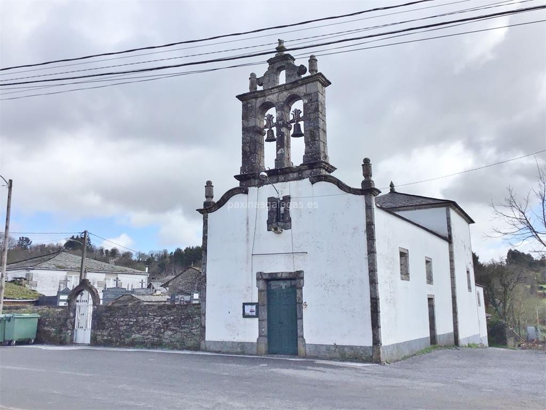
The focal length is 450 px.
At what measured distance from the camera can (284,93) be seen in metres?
15.7

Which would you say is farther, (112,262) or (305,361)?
(112,262)

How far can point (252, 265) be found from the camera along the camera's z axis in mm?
15094

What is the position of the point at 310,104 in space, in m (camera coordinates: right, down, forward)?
(1.23, -3.32, 15.09)

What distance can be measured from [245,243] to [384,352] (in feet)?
18.5

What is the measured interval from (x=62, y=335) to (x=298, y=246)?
36.0 ft

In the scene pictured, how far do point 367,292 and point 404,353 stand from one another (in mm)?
2828

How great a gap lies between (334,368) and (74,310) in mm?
11795

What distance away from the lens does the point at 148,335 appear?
16406 mm

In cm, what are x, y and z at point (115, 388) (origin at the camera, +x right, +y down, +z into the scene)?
(-301, 352, 869)

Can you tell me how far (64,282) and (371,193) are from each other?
41.1 meters

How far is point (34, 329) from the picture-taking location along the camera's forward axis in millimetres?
18844

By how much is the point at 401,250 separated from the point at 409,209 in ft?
24.1

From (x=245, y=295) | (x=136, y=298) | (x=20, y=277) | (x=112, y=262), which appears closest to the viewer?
(x=245, y=295)

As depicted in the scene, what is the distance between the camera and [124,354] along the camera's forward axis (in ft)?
47.1

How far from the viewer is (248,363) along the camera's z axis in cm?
1220

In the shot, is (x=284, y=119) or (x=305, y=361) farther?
(x=284, y=119)

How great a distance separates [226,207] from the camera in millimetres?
16078

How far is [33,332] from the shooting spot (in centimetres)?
1878

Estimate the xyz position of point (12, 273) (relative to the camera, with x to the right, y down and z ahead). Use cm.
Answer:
(-2702, 705, 4706)

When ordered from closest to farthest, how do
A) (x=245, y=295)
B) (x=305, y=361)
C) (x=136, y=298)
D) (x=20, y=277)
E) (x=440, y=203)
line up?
(x=305, y=361), (x=245, y=295), (x=440, y=203), (x=136, y=298), (x=20, y=277)

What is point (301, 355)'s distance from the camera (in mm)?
13641
